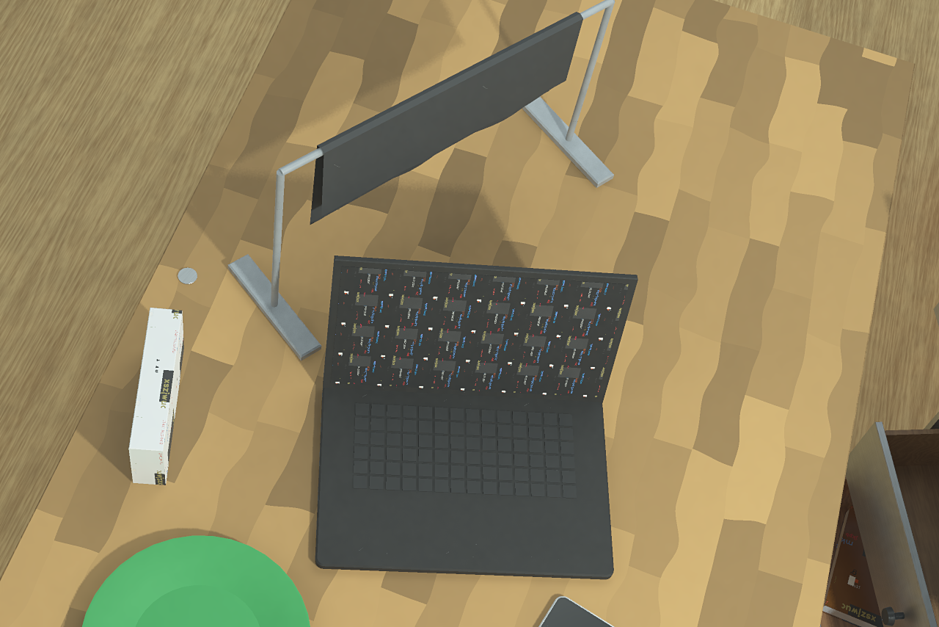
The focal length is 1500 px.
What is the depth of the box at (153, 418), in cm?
170.5
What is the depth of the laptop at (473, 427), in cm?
169.4
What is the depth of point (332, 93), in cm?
204.7
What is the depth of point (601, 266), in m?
1.957
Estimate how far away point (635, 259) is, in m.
1.970
